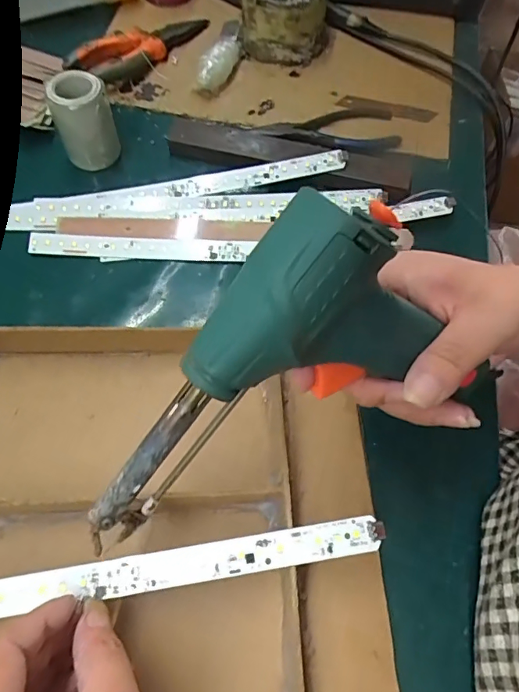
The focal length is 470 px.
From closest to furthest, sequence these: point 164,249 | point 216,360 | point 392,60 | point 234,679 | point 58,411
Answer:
point 216,360 → point 234,679 → point 58,411 → point 164,249 → point 392,60

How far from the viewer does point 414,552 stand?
0.280m

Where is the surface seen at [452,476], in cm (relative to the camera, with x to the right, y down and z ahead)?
(12.3, 8.4, 30.2)

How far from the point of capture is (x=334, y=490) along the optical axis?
289 millimetres

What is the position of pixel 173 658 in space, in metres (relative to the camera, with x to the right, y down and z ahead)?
(-0.046, 0.166, 0.249)

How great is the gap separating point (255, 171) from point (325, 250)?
27.1 cm

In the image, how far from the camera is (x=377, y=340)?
20.9 cm

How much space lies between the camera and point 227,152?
41.5 centimetres

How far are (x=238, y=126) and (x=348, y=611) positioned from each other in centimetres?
40.8

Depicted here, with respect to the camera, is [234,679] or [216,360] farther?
[234,679]

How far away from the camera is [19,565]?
266 millimetres

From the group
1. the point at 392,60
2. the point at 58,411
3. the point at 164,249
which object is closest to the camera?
the point at 58,411

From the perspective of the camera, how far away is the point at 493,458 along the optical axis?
1.015 feet

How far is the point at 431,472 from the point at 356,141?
0.976ft

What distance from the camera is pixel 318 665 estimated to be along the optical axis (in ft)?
0.817

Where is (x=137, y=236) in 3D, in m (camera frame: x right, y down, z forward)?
(-0.098, -0.089, 0.380)

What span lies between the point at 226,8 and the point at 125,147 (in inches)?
9.96

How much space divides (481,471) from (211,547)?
7.05 inches

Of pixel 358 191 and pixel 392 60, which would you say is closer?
pixel 358 191

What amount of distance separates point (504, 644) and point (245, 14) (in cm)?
52.9

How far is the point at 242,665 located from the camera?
0.252 metres

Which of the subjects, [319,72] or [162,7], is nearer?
[319,72]

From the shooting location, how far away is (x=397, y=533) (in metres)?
0.285
